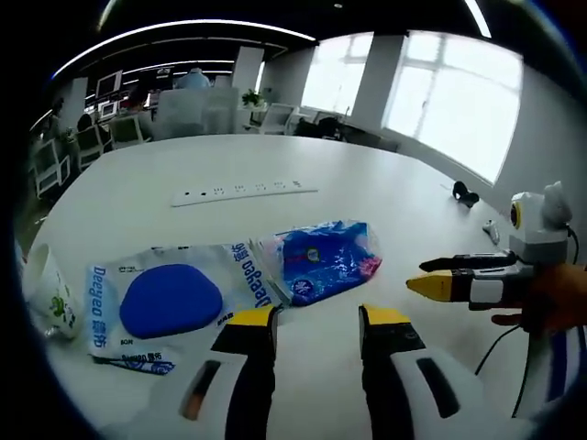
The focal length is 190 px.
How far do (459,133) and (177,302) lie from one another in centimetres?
258.4

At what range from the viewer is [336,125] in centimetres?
225.0

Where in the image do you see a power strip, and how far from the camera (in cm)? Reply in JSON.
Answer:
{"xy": [244, 192], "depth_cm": 34.2}

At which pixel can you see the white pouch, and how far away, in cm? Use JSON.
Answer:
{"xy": [174, 300], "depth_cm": 13.3}

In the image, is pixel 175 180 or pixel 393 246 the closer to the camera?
pixel 393 246

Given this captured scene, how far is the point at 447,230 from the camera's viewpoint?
415mm

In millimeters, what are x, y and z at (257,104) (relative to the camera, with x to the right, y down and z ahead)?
(-934, -2101, 2766)

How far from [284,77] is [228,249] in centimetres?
554.0

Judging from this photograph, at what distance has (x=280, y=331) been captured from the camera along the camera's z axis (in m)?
0.155

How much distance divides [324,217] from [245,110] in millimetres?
2865

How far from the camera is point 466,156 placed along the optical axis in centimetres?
157.5

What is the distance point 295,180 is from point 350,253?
0.256 metres

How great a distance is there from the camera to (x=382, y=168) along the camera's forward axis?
75.4 centimetres

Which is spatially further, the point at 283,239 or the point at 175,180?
the point at 175,180

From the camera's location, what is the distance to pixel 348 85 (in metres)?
2.721

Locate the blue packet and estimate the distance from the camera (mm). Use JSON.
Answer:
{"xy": [322, 260], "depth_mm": 223}

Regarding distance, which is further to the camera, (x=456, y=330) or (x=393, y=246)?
(x=393, y=246)

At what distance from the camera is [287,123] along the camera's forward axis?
230.4 centimetres

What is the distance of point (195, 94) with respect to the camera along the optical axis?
2.188 ft

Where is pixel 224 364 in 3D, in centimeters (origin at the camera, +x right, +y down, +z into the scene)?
(-3.5, 5.4, 5.7)
